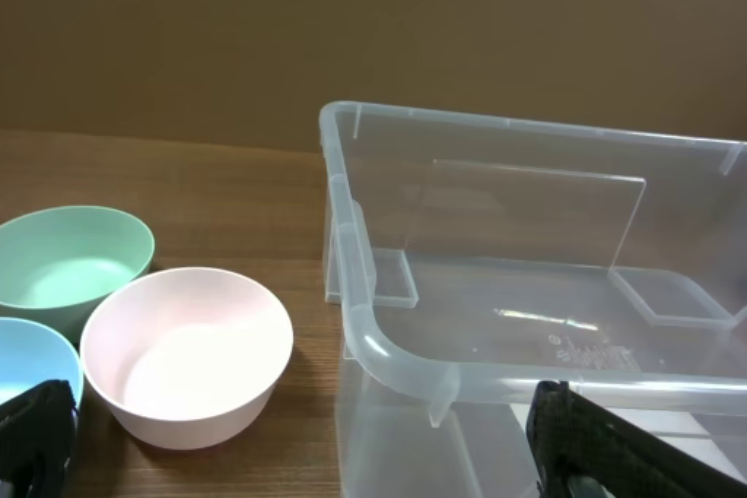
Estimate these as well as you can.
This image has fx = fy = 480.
To blur out the pink bowl at (188, 336) for privacy, which half of the image should I blur, right or left?
Answer:
left
Where would the pink bowl at (188, 336) land, bottom or top, once the image is given a quarter-turn counterclockwise?
Answer:
bottom
